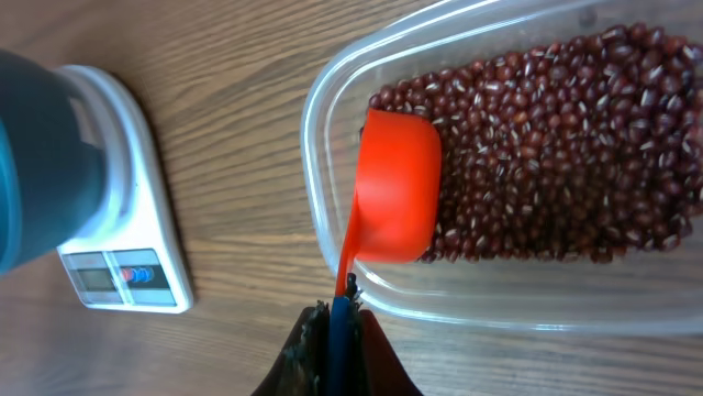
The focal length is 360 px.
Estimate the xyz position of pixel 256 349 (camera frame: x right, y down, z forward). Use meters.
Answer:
(-0.076, 0.126, 0.293)

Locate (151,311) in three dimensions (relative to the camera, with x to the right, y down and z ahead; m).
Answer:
(-0.192, 0.112, 0.344)

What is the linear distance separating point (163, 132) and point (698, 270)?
0.350 meters

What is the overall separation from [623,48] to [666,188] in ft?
0.186

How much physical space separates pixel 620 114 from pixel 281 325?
0.812 feet

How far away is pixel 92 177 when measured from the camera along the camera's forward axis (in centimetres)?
25.5

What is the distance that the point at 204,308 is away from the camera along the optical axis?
12.23 inches

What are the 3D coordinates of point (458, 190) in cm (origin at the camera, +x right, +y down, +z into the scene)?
(5.3, -0.3, 17.1)

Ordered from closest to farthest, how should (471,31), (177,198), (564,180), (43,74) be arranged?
1. (471,31)
2. (564,180)
3. (43,74)
4. (177,198)

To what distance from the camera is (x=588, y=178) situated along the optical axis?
0.153m

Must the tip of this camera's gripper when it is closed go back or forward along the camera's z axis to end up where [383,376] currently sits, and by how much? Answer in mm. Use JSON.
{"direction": "back", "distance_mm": 35}

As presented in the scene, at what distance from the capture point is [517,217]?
6.43 inches

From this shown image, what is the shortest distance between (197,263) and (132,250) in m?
0.057

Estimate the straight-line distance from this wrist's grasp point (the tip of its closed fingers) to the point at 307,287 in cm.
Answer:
17.0

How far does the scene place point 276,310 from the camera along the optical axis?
0.275 metres

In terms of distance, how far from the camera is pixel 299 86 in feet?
0.759

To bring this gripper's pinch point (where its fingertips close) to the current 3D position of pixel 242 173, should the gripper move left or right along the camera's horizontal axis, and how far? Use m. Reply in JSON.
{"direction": "left", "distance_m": 0.079}

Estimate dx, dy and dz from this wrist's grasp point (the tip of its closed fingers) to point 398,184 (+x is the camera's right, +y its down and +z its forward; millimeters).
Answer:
(19, -39, 38)

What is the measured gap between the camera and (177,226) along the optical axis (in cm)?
30.6

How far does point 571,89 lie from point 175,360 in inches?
15.10

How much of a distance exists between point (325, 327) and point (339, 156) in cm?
9.7

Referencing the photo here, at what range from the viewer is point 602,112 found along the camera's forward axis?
0.473ft

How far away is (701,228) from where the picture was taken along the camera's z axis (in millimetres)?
159

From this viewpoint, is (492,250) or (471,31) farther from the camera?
(492,250)

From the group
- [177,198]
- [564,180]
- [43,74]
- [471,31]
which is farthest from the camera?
[177,198]

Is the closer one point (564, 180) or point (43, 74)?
point (564, 180)
